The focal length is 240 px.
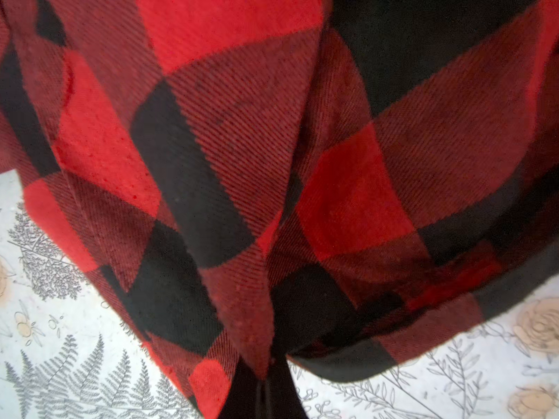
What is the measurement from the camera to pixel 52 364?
0.150 metres

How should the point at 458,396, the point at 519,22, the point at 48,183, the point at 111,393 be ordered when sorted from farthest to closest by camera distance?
the point at 111,393 > the point at 458,396 > the point at 48,183 > the point at 519,22

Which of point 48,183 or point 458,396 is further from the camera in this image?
point 458,396

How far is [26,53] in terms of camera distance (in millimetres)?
93

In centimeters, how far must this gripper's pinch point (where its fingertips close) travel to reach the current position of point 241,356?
1.9

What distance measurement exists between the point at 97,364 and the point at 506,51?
250 mm

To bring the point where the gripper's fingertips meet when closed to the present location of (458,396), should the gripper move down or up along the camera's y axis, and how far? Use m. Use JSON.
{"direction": "down", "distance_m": 0.040}

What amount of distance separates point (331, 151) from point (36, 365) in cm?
23.1

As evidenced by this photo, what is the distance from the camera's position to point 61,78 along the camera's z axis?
91mm

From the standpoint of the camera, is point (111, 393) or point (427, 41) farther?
point (111, 393)

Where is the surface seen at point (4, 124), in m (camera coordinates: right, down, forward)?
(-0.134, -0.039, 0.104)

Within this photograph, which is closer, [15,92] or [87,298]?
[15,92]

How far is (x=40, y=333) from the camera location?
146 millimetres

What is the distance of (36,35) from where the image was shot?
0.090 m

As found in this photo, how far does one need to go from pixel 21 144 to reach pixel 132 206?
0.067m

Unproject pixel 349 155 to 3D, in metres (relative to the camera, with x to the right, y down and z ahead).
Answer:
(0.029, -0.022, 0.101)

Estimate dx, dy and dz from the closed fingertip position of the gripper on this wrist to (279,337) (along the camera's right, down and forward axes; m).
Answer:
(0.008, 0.004, 0.009)

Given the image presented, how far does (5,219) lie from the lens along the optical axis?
132mm

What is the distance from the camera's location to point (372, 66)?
0.290 feet

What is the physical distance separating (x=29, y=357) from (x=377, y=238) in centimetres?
23.4

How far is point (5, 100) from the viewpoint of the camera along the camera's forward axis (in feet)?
0.335

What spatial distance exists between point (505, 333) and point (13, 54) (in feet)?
0.838

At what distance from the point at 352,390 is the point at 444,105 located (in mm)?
136

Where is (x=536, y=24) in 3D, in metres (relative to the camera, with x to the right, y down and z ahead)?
(0.084, -0.057, 0.083)

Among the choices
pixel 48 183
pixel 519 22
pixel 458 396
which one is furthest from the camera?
pixel 458 396

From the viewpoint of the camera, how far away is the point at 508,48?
8.4cm

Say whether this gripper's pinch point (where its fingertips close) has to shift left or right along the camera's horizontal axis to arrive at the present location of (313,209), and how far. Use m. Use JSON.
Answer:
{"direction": "right", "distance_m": 0.023}
